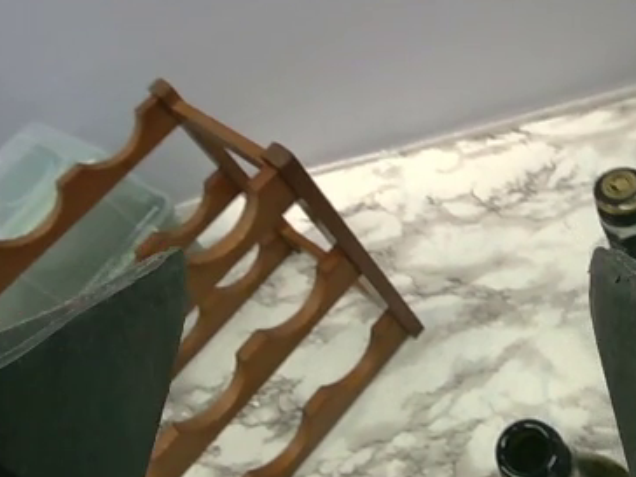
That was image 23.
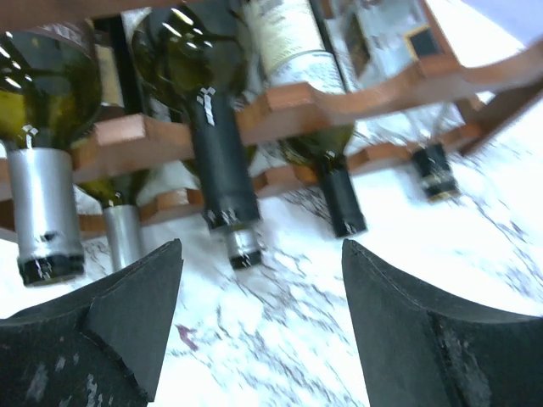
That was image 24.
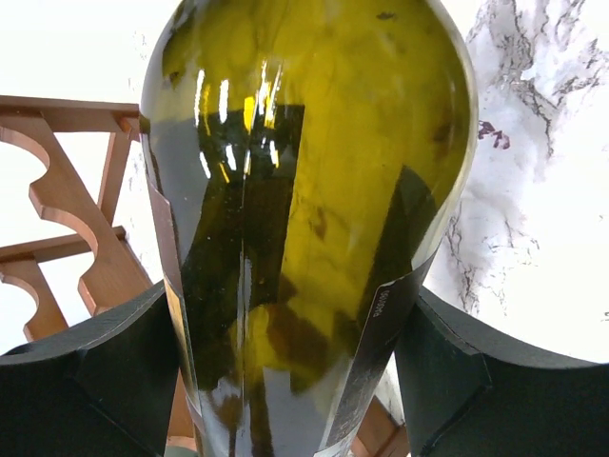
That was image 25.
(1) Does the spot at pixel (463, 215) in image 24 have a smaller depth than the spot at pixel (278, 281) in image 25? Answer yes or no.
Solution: no
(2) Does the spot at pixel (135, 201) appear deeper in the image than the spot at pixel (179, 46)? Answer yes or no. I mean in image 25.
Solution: yes
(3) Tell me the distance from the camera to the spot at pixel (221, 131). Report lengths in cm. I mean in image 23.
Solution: 59.2 cm
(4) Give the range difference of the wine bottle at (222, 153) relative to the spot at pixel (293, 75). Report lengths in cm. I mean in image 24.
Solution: -10.9 cm
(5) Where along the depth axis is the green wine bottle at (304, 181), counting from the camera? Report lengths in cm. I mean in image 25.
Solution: 6.2 cm
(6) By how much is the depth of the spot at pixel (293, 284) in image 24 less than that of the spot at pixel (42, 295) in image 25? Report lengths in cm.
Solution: 13.1 cm
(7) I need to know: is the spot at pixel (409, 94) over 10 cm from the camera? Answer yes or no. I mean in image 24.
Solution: yes
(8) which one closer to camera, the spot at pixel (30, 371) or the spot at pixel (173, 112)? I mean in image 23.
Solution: the spot at pixel (30, 371)
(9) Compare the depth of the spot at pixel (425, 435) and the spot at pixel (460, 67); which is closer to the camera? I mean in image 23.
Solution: the spot at pixel (425, 435)
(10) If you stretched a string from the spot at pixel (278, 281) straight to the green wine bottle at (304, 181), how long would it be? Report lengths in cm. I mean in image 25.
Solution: 2.1 cm
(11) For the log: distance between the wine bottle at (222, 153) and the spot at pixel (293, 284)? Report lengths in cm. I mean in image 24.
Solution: 17.0 cm
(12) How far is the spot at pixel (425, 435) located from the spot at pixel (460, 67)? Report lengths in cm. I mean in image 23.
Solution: 39.9 cm
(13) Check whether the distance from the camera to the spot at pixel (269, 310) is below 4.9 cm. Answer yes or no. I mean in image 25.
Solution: no
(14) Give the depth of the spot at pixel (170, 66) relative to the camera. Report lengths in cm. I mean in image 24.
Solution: 17.8 cm
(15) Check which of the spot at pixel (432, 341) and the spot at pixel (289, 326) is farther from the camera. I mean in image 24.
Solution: the spot at pixel (289, 326)
